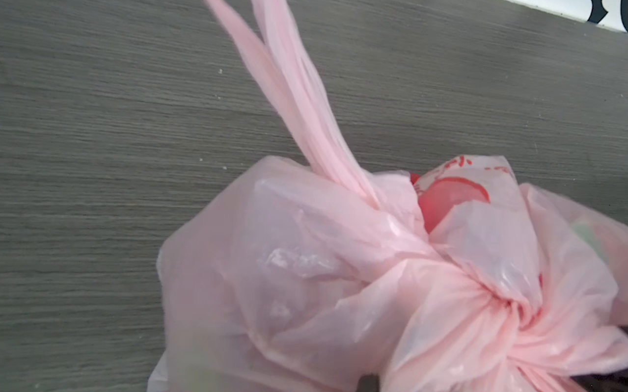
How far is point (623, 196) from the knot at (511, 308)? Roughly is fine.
32 cm.
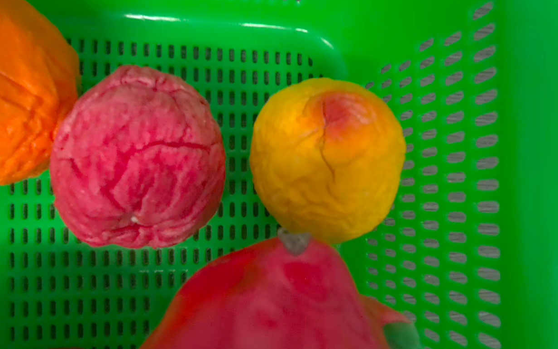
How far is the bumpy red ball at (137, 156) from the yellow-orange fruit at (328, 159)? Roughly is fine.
6 cm.
